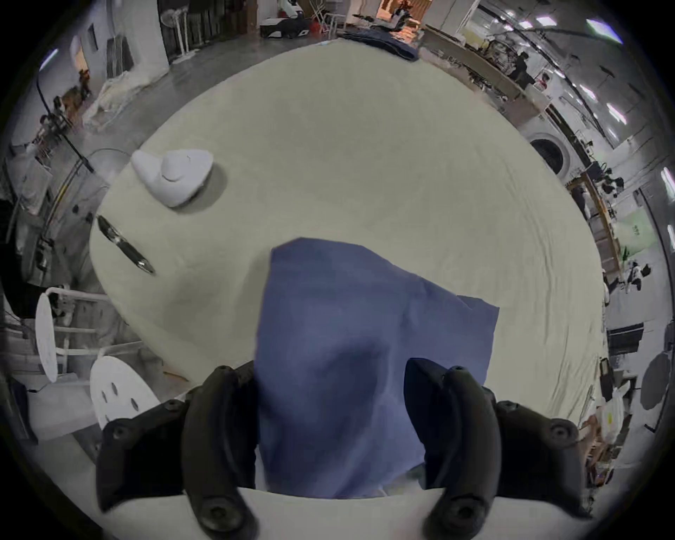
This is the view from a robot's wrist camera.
The distance from the camera to the point at (x=189, y=128) comes out to 19 cm.
Looking through the camera, the point at (x=319, y=114) is about 22 cm away.
The point at (x=481, y=256) appears at a camera distance of 23 cm.
The range from the camera to the point at (x=492, y=240) is 24 cm.
Relative to the camera, the point at (x=513, y=247) sits at a depth of 25 cm.
